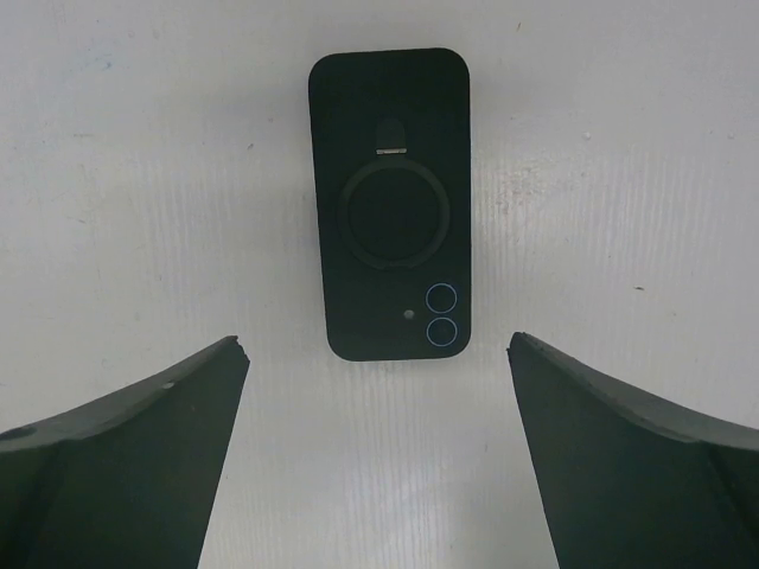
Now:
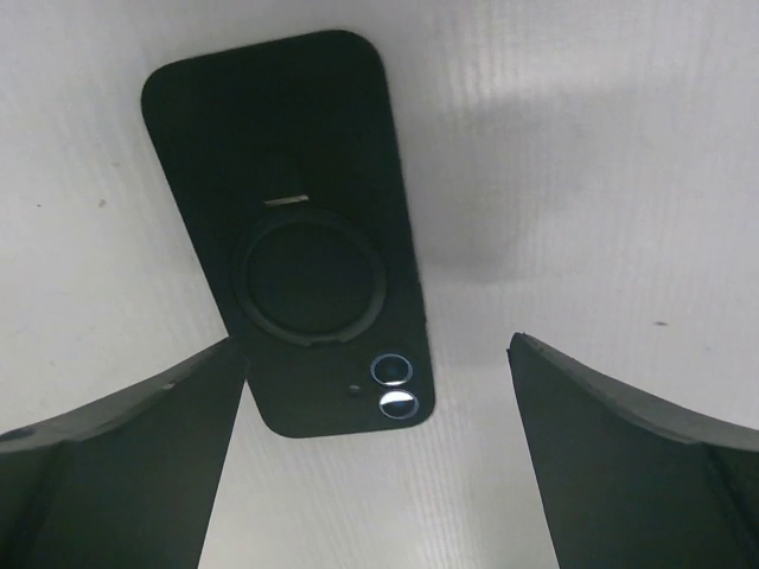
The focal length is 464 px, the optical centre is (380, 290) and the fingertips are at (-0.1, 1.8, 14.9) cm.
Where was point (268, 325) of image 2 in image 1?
[356, 247]
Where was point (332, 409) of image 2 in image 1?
[388, 332]
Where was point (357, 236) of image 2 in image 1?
[434, 184]
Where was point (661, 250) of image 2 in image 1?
[637, 227]
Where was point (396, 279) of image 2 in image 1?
[456, 220]
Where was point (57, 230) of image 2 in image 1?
[209, 163]
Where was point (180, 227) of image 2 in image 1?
[308, 163]
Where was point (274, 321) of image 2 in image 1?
[360, 244]
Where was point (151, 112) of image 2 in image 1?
[314, 82]
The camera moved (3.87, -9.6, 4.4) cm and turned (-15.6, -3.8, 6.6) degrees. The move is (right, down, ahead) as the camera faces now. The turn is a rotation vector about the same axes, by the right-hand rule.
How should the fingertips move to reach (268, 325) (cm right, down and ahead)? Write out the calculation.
Match in image 1: (356, 247)
Lens distortion: small
With the camera's turn undone = (356, 247) rotated by (15.6, 3.8, -6.6) degrees = (374, 115)
Shift in y = 115 − 325 = -210 px
Pixels from centre = 115 − 290 = -175 px
Depth = (focal length × move down − pixels from centre × move ahead) ÷ shift = (464 × (-9.6) − (-175) × 4.4) ÷ (-210) = (-4454.4 − (-770)) ÷ (-210) = -3684.4 ÷ (-210) = 17.5 cm
Right of the camera = (x − centre x) × depth ÷ focal length = (268 − 380) × 17.5 ÷ 464 = -4.2 cm
Down from the camera = (y − centre y) × depth ÷ focal length = (325 − 290) × 17.5 ÷ 464 = 1.3 cm
Offset = (right, down, depth) − fingertips = (-4.2, 1.3, 17.5) − (-0.1, 1.8, 14.9) = (-4.1, -0.5, 2.6) cm
Between the fingers? no
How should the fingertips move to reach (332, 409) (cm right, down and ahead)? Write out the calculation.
Match in image 1: (388, 332)
Lens distortion: small
With the camera's turn undone = (388, 332) rotated by (15.6, 3.8, -6.6) degrees = (417, 202)
Shift in y = 202 − 409 = -207 px
Pixels from centre = 202 − 290 = -88 px
Depth = (focal length × move down − pixels from centre × move ahead) ÷ shift = (464 × (-9.6) − (-88) × 4.4) ÷ (-207) = (-4454.4 − (-387.2)) ÷ (-207) = -4067.2 ÷ (-207) = 19.6 cm
Right of the camera = (x − centre x) × depth ÷ focal length = (332 − 380) × 19.6 ÷ 464 = -2.0 cm
Down from the camera = (y − centre y) × depth ÷ focal length = (409 − 290) × 19.6 ÷ 464 = 5.0 cm
Offset = (right, down, depth) − fingertips = (-2.0, 5.0, 19.6) − (-0.1, 1.8, 14.9) = (-1.9, 3.2, 4.7) cm
Between the fingers? no
